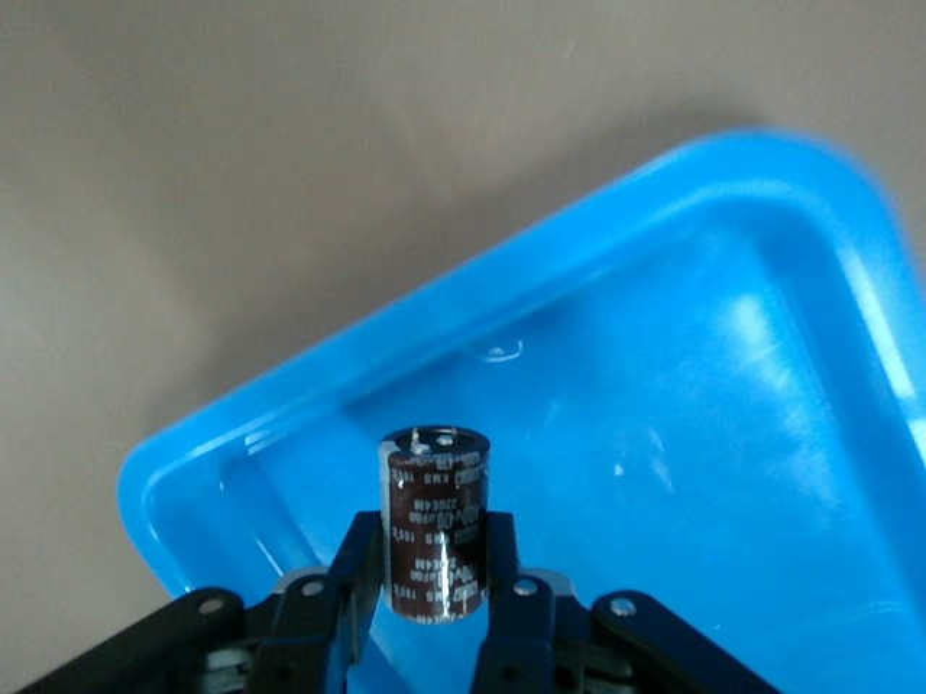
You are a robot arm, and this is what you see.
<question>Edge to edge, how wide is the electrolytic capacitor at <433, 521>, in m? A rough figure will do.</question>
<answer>0.03 m</answer>
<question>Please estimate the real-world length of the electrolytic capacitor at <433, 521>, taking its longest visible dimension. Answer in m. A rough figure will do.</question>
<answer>0.05 m</answer>
